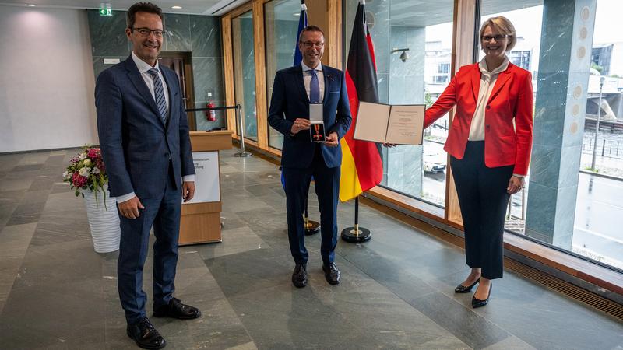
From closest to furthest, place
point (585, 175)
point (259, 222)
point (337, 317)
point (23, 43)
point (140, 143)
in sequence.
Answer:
point (140, 143), point (337, 317), point (585, 175), point (259, 222), point (23, 43)

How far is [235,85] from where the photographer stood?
10.2 meters

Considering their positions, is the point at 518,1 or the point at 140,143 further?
the point at 518,1

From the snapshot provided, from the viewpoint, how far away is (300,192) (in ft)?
9.21

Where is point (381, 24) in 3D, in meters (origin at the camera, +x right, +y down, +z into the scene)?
(0.84, -1.79, 5.07)

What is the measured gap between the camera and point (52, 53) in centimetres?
877

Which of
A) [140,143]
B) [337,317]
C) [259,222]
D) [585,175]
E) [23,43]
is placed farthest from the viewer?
[23,43]

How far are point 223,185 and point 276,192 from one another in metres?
0.87

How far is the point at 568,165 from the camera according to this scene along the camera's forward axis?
328 cm

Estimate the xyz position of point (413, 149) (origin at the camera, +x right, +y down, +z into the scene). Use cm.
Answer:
(131, -32, 545)

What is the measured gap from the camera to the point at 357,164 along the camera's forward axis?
3623mm

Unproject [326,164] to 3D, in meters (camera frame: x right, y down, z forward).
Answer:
(0.10, -0.07, 2.75)

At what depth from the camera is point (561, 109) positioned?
3256 millimetres

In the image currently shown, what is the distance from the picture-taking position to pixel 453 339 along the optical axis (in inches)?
91.2

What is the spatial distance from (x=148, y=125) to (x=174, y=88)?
0.30 metres

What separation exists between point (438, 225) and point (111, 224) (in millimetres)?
2913

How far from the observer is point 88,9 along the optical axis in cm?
888

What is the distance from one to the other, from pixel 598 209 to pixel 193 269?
10.0 feet

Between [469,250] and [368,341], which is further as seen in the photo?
[469,250]

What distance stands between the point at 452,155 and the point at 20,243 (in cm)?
382

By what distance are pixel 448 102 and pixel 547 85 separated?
1101mm

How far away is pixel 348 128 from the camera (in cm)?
286

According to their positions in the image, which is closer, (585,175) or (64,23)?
(585,175)
